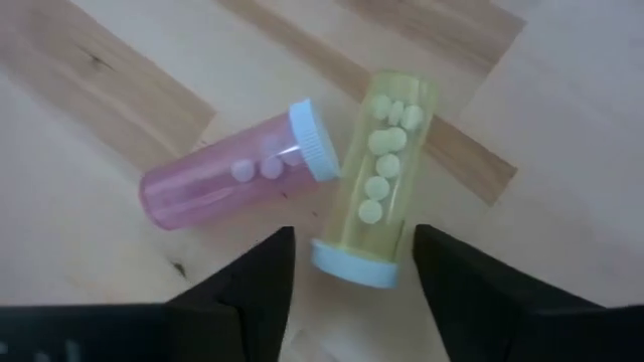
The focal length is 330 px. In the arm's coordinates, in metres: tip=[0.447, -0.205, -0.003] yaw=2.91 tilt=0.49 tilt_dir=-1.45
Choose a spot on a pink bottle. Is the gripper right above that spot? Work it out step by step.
Pink bottle: pixel (177, 190)
Spot straight below the gripper: (355, 241)
Gap right in the picture ≈ -0.059 m
Gap up in the picture ≈ 0.017 m
Picture right, in the arm's axes = (cos(yaw), sin(yaw)) = (cos(2.91), sin(2.91)) = (-0.973, 0.230)
Picture up, in the arm's axes = (-sin(yaw), cos(yaw)) = (-0.230, -0.973)
Move = gap right × picture right + gap up × picture up = -0.059 × (-0.973, 0.230) + 0.017 × (-0.230, -0.973) = (0.053, -0.030) m
Goal = tip + move = (0.447, -0.205) + (0.053, -0.030) = (0.500, -0.235) m
Length of the move = √(0.053² + (-0.030)²) = 0.061 m
Lined up (within 0.02 m)? 0.061 ≥ 0.02, so no
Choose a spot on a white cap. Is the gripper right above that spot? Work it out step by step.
White cap: pixel (372, 273)
Spot straight below the gripper: (355, 241)
Gap right in the picture ≈ 0.007 m
Gap up in the picture ≈ -0.007 m
Picture right, in the arm's axes = (cos(yaw), sin(yaw)) = (cos(2.91), sin(2.91)) = (-0.973, 0.230)
Picture up, in the arm's axes = (-sin(yaw), cos(yaw)) = (-0.230, -0.973)
Move = gap right × picture right + gap up × picture up = 0.007 × (-0.973, 0.230) + (-0.007) × (-0.230, -0.973) = (-0.005, 0.008) m
Goal = tip + move = (0.447, -0.205) + (-0.005, 0.008) = (0.442, -0.197) m
Length of the move = √((-0.005)² + 0.008²) = 0.009 m
Lined up (within 0.02 m)? 0.009 < 0.02, so yes
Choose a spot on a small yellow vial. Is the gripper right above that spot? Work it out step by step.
Small yellow vial: pixel (410, 94)
Spot straight below the gripper: (355, 241)
Gap right in the picture ≈ 0.020 m
Gap up in the picture ≈ 0.048 m
Picture right, in the arm's axes = (cos(yaw), sin(yaw)) = (cos(2.91), sin(2.91)) = (-0.973, 0.230)
Picture up, in the arm's axes = (-sin(yaw), cos(yaw)) = (-0.230, -0.973)
Move = gap right × picture right + gap up × picture up = 0.020 × (-0.973, 0.230) + 0.048 × (-0.230, -0.973) = (-0.031, -0.042) m
Goal = tip + move = (0.447, -0.205) + (-0.031, -0.042) = (0.416, -0.247) m
Length of the move = √((-0.031)² + (-0.042)²) = 0.052 m
Lined up (within 0.02 m)? 0.052 ≥ 0.02, so no
